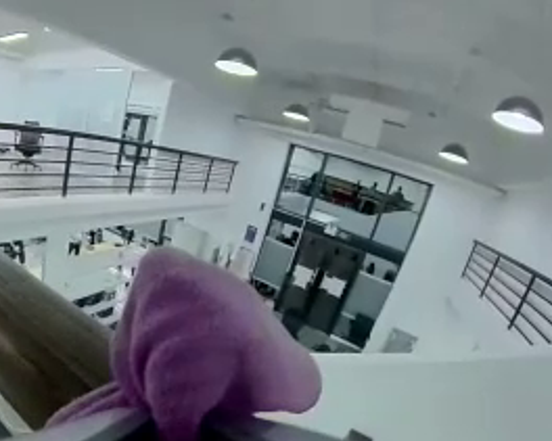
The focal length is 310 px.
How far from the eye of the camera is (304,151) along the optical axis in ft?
25.620

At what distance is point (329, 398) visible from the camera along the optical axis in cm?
162.7

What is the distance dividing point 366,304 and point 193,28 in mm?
6744

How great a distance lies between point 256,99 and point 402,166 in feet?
11.785

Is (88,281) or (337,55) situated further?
(337,55)

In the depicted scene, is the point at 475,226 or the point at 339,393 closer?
the point at 339,393

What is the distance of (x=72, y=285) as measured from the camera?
3.959 m

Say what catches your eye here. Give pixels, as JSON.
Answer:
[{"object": "bunched purple cloth", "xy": [208, 339]}]

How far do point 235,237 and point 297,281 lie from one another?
194.0cm

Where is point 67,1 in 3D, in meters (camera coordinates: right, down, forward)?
(-1.969, -2.385, 2.475)

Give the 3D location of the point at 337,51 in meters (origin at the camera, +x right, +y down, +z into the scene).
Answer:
(1.081, -2.714, 4.999)

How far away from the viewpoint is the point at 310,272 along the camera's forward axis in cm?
792.4

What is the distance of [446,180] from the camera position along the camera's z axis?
6.741m

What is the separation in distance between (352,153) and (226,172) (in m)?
2.962

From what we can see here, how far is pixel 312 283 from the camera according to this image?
311.59 inches

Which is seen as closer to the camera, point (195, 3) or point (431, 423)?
point (431, 423)

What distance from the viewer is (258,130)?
7.728m

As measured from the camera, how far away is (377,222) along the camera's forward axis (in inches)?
294.08
